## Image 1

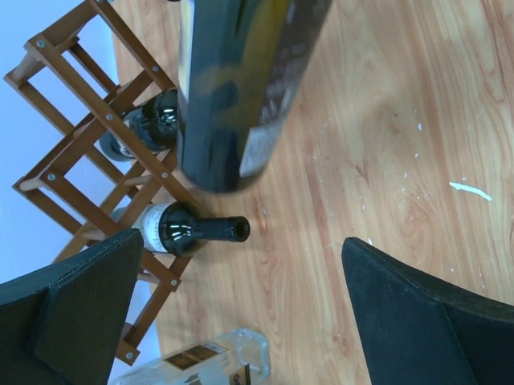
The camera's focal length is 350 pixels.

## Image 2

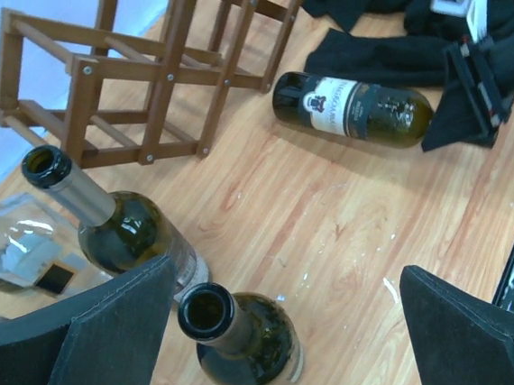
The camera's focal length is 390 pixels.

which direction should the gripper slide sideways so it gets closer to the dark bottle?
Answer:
Left.
